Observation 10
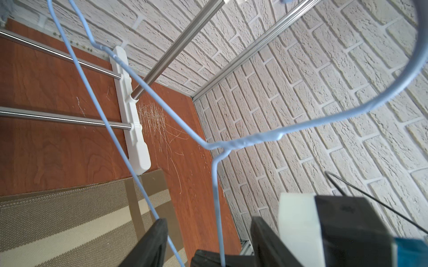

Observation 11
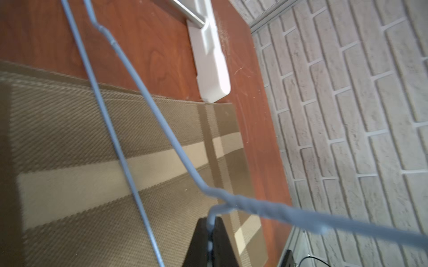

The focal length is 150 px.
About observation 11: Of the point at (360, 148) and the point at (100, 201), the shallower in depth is the point at (100, 201).
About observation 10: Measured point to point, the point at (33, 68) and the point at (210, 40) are 504 millimetres apart.
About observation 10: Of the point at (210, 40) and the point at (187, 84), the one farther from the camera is the point at (187, 84).
